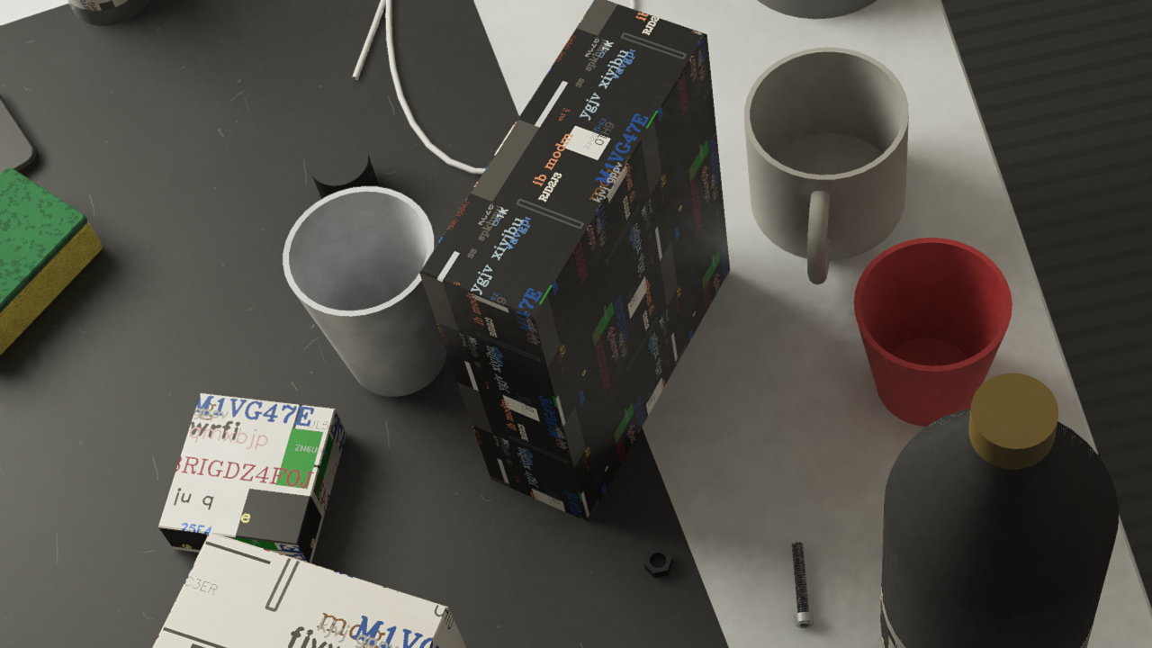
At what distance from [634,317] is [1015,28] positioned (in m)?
1.17

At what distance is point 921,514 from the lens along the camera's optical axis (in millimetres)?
752

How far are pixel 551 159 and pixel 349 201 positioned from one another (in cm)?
17.2

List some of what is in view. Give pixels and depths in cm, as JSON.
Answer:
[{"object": "box", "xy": [585, 256], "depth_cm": 89.6}, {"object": "mug", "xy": [826, 135], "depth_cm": 114.6}]

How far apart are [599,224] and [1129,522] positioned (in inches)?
39.73

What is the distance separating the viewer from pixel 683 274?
3.401 ft

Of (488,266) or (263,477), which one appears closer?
(488,266)

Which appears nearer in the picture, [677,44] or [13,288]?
[677,44]

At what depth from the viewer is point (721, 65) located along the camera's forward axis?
1185 millimetres

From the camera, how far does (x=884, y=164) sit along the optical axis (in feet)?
3.44

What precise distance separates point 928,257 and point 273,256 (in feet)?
1.23

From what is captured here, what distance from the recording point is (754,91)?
3.527 feet

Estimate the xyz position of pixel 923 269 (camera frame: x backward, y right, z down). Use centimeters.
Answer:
(-102.9, 17.7, -2.8)

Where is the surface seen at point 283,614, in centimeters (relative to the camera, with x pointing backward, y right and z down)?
(-95.7, -13.9, 13.7)

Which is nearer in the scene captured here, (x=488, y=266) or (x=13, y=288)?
(x=488, y=266)

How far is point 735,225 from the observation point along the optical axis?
112.7cm

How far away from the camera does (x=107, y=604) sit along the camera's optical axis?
3.455 ft

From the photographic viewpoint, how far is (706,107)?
3.190ft
